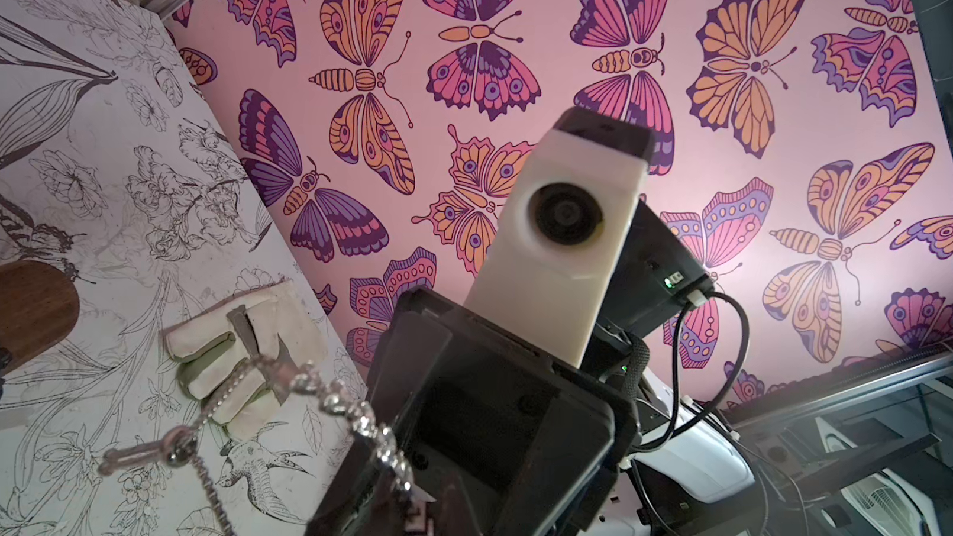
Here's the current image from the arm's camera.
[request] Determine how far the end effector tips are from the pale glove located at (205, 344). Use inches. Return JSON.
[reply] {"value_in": 15.7}
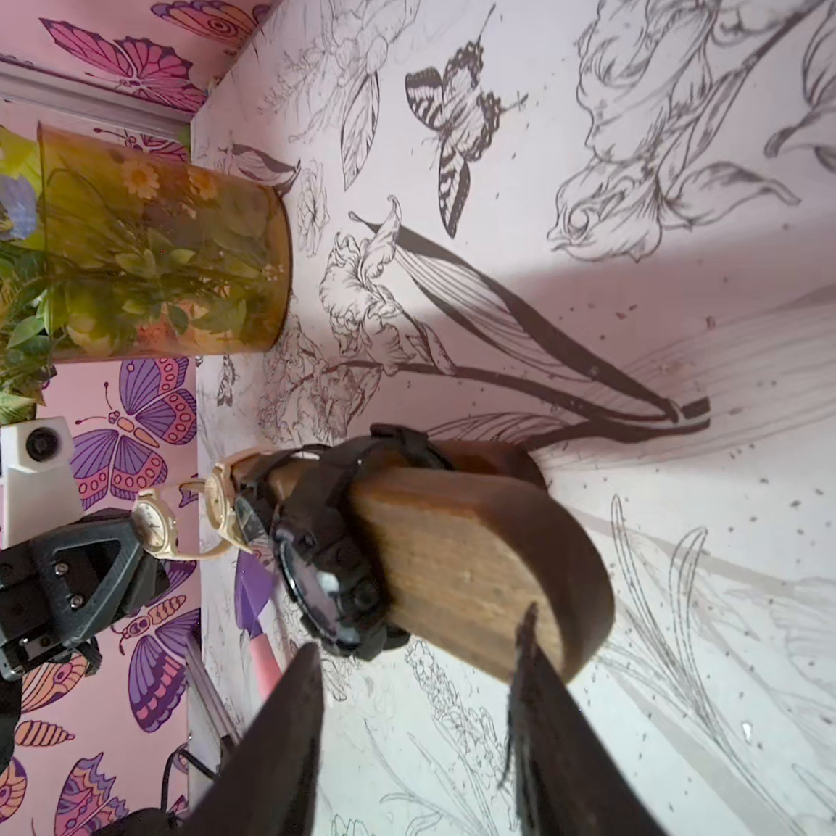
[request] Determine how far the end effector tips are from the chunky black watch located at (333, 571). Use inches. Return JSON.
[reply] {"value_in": 2.6}
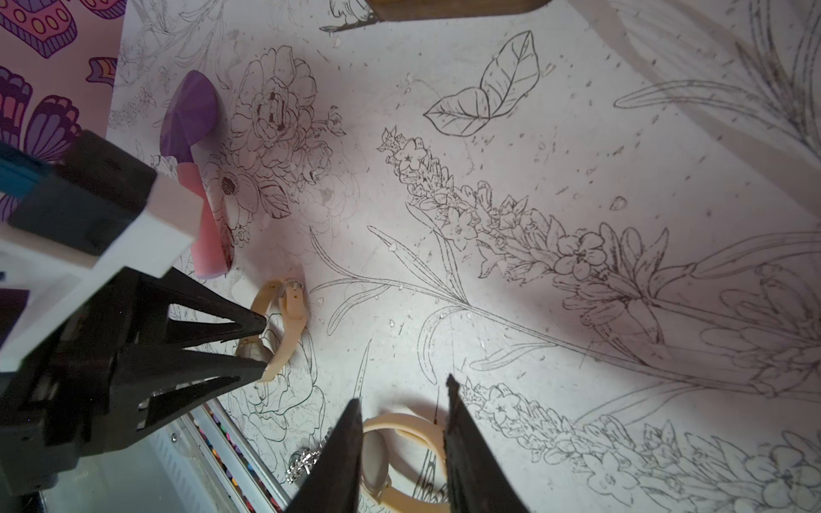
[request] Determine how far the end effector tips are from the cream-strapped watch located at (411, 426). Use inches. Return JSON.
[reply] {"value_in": 3.3}
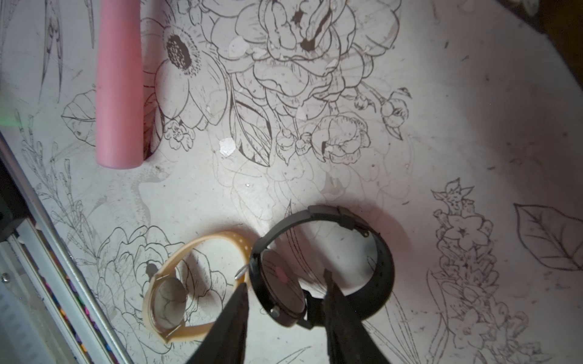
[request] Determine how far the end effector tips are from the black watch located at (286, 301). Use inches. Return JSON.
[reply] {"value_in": 0.4}
